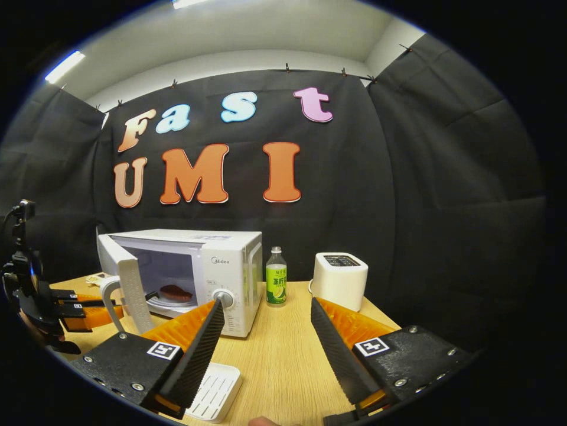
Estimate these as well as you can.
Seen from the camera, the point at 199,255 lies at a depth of 32.4 cm.
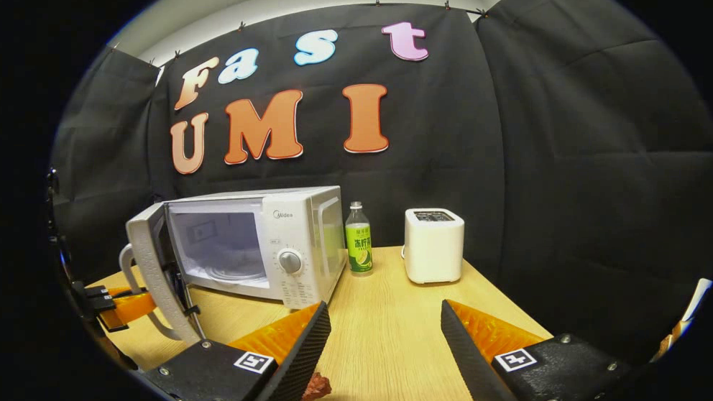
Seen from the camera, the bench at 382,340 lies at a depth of 30.2 cm.
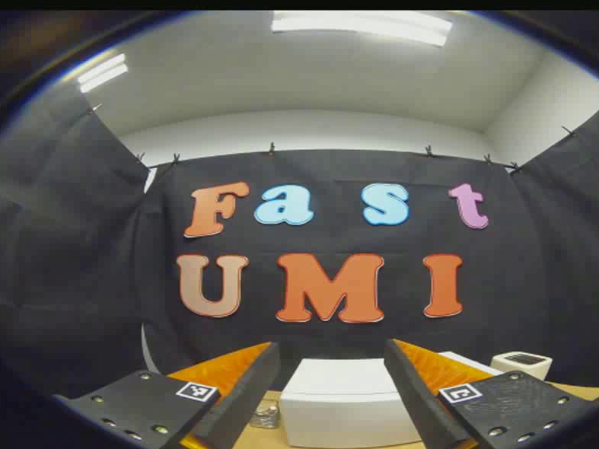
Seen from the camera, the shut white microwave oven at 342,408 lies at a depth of 31.8 cm.
